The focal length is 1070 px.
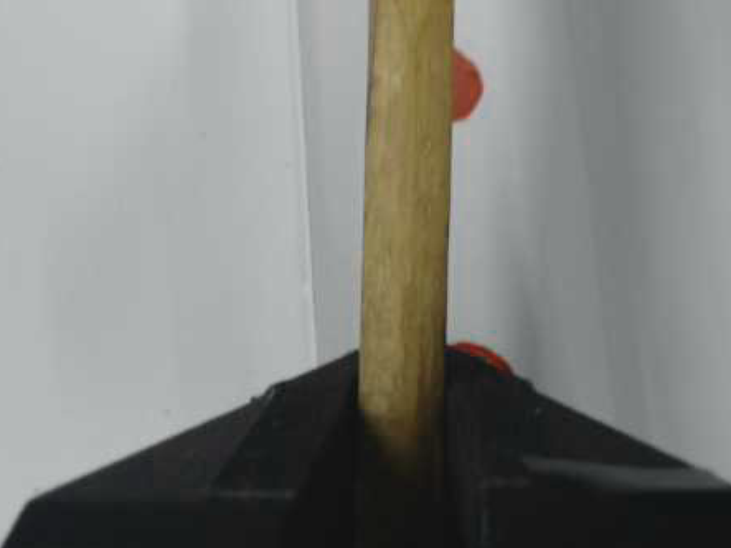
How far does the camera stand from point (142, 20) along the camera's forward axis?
0.798 feet

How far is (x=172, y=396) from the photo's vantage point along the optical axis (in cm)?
22.4

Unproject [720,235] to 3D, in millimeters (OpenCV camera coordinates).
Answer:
(80, -9, 241)

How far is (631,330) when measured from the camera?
0.235m

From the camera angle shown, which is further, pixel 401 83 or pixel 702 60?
pixel 702 60

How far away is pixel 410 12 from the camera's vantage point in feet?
0.414

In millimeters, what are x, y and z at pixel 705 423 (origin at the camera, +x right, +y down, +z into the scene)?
(74, 33, 231)

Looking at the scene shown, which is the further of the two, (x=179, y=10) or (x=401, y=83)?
(x=179, y=10)

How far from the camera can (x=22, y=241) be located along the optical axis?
230 millimetres

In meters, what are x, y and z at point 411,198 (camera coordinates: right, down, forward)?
(0.005, -0.009, 0.123)

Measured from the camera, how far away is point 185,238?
0.760ft

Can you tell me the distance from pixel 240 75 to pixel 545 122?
0.069m

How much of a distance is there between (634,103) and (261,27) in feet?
0.284

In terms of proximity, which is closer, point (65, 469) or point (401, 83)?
point (401, 83)

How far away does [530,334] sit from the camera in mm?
231

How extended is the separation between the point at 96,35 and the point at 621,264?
0.127 meters

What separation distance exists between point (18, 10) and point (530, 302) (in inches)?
5.10

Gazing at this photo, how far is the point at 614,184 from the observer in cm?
24.3

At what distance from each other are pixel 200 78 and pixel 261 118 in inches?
0.67

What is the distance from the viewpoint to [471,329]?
22.9 centimetres

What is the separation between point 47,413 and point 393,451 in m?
0.124
